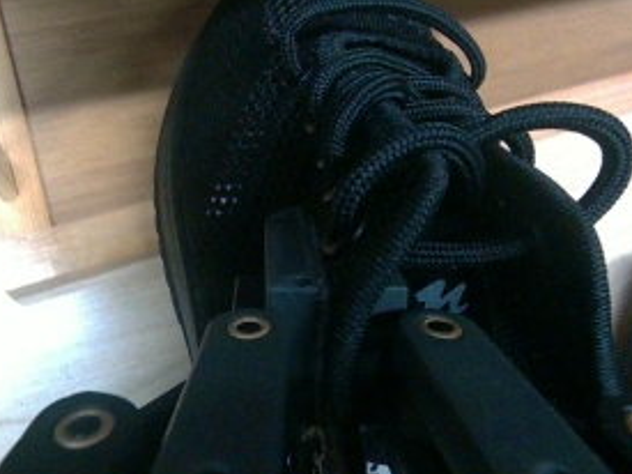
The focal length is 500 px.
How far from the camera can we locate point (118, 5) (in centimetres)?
23.6

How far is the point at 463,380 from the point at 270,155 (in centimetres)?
6.4

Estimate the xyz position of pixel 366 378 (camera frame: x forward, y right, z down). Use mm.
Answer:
(84, 8, 23)

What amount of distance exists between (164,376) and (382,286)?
12.6cm

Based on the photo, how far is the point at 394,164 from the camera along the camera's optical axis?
8.9 centimetres

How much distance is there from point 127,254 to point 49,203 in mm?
39

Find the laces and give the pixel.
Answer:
[426,130]

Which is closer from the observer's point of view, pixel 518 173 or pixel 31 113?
pixel 518 173

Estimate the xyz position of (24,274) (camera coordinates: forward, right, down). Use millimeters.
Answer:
(173, -107, 14)

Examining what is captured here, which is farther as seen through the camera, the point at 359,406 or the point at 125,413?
the point at 359,406

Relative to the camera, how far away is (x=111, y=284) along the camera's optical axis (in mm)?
187

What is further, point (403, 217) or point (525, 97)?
point (525, 97)

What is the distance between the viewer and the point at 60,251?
0.18m

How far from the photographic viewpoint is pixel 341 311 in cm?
8.1

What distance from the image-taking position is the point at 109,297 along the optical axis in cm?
18.5

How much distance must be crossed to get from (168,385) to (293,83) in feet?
0.40

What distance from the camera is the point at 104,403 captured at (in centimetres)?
6.0

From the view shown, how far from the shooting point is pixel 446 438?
6.1cm
